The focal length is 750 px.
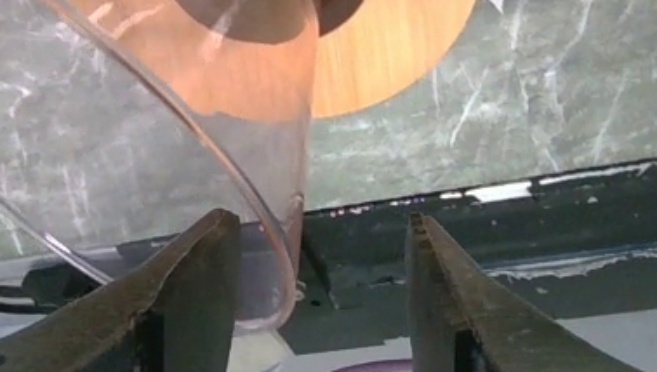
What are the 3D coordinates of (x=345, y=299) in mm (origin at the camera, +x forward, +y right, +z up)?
(477, 11, -71)

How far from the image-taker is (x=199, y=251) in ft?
0.39

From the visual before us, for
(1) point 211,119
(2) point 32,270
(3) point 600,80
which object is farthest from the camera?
(2) point 32,270

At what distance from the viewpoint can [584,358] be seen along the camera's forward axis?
0.08 m

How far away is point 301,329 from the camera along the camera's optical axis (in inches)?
20.00

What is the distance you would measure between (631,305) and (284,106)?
363mm

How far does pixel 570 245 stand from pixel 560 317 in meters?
0.06

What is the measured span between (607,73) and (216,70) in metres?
0.26

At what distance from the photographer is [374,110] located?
0.38 m

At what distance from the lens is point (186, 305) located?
0.10 metres

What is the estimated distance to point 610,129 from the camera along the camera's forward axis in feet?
1.19

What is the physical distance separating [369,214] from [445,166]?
0.06 metres

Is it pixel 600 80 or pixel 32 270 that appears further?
pixel 32 270

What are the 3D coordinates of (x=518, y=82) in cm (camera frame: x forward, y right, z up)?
(35.1, 9.0, 4.9)

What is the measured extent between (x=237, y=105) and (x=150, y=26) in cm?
1.9

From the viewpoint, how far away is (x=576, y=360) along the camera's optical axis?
0.08 metres

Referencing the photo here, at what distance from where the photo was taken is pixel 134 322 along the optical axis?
0.09 metres

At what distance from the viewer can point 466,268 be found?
11.0cm

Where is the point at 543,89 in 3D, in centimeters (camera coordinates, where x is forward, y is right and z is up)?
(35.2, 10.2, 4.6)

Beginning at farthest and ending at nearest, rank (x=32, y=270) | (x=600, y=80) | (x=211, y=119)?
1. (x=32, y=270)
2. (x=600, y=80)
3. (x=211, y=119)

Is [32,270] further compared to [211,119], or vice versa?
[32,270]
